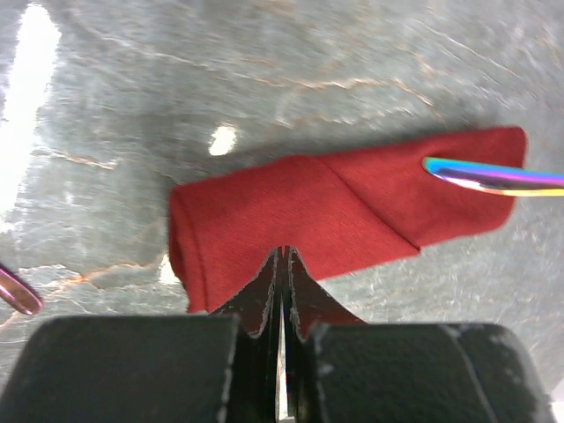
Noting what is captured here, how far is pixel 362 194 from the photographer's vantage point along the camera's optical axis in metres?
0.21

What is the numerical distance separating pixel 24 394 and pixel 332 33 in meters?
0.20

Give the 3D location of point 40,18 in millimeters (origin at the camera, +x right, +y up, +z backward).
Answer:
(-96, 76, -133)

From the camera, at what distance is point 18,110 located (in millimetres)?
142

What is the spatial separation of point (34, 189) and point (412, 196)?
0.714ft

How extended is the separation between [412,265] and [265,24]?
22.9 cm

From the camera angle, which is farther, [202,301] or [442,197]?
[442,197]

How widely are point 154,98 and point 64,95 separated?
0.120 ft

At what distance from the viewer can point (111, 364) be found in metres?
0.03

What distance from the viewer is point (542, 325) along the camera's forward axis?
1.661ft

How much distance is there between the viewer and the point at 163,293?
20.8 centimetres

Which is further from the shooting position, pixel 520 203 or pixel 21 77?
pixel 520 203

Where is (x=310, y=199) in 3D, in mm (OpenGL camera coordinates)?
(13, 7, -193)

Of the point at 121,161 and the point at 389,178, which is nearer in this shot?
the point at 121,161

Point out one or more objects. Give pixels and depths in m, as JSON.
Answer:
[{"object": "case", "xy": [335, 211], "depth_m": 0.201}]

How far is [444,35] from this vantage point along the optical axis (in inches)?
8.51

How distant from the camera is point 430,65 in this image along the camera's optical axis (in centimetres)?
22.1

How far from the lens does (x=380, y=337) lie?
3.3 centimetres
